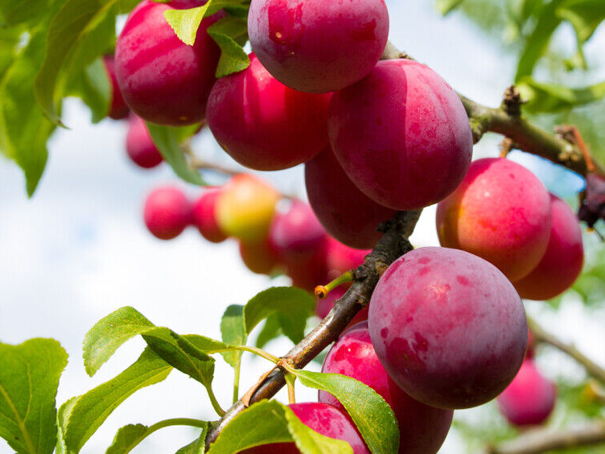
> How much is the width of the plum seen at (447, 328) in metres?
Approximately 0.040 m.
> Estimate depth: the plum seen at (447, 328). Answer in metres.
It's 0.236 m away.
